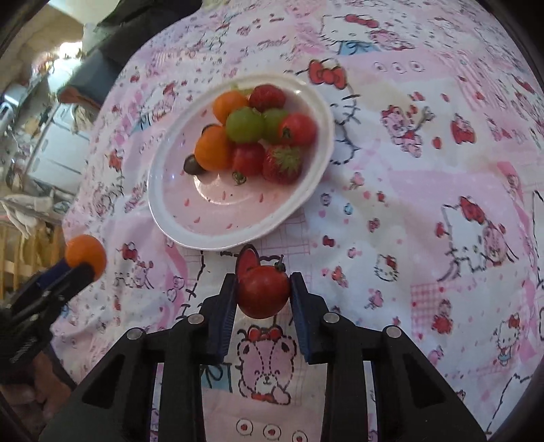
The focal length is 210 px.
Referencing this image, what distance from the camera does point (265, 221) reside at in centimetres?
15.0

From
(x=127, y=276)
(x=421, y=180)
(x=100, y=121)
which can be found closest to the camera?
(x=421, y=180)

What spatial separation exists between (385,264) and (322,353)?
0.278 feet

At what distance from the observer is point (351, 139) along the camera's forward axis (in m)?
0.153

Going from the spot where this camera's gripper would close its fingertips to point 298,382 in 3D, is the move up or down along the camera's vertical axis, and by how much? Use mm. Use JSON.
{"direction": "down", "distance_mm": 70}

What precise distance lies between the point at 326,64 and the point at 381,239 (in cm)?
17.5

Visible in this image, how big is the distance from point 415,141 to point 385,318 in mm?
136

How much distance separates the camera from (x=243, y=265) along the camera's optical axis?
165 millimetres

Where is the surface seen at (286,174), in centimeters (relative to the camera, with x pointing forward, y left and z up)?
(14.8, -1.7, 3.7)

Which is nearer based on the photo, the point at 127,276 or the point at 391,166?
the point at 391,166

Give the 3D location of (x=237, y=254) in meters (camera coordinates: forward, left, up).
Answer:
(0.170, 0.021, -0.023)

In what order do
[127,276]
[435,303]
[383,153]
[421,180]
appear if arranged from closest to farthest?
[435,303], [421,180], [383,153], [127,276]

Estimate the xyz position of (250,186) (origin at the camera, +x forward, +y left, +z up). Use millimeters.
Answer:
(186, 11, 36)

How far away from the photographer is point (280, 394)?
111mm

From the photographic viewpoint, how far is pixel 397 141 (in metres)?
0.134

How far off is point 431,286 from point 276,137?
15.5 centimetres

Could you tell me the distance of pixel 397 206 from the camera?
114 mm

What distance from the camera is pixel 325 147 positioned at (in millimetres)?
142

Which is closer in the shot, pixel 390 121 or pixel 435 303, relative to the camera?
pixel 435 303

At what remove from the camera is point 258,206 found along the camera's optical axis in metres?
0.176

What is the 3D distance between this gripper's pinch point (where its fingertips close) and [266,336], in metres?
0.042

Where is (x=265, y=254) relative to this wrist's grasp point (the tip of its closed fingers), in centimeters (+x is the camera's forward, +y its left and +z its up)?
(3.1, -0.1, 1.5)

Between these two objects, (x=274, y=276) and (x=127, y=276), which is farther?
(x=127, y=276)

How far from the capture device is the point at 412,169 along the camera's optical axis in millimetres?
122

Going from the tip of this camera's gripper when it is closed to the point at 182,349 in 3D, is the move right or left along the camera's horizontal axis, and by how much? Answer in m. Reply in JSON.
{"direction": "left", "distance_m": 0.028}

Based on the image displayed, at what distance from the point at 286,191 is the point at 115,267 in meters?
0.228

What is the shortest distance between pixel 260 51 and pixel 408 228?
0.285 m
